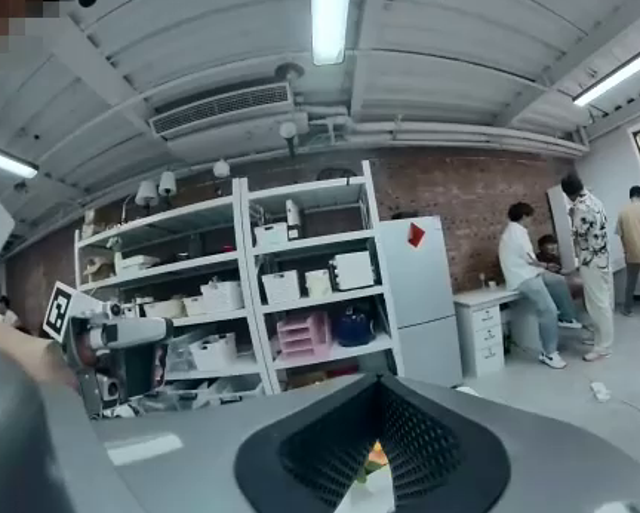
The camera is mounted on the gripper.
Judge whether the spot at (225, 377) lies more than 5 ft away from the camera.
yes
From the viewpoint of this shot, is the spot at (363, 275) under 3 ft away?
no
How much farther off is the spot at (340, 157) than the spot at (206, 315)? [feet]
With the spot at (206, 315) set to zero depth, the spot at (340, 157) sits at 2 ft.
Roughly how far is the spot at (206, 315) from the spot at (340, 157) in the actual scene? [feet]
The spot at (340, 157) lies at a distance from the spot at (206, 315) of about 7 ft.
The spot at (494, 236) — depth? [feet]
The estimated depth of the spot at (494, 236) from the camera is 7 ft.
Range to the spot at (569, 140)? [feet]
Looking through the camera, the spot at (569, 140) is about 7 ft away.
